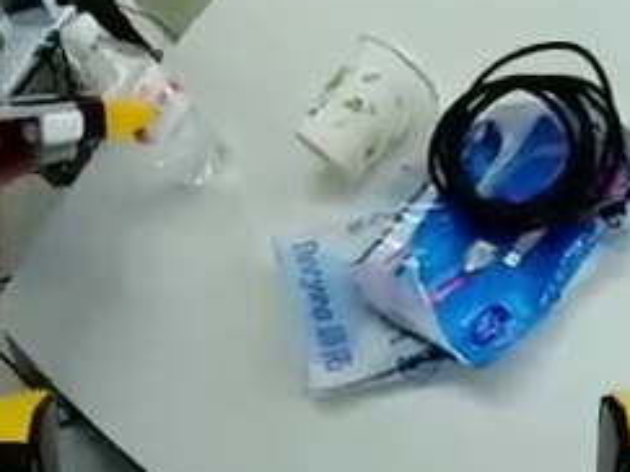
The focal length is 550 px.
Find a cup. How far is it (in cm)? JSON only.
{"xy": [361, 105], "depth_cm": 34.1}
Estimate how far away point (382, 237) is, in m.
0.311
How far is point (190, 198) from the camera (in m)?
0.470
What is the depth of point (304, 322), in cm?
29.5
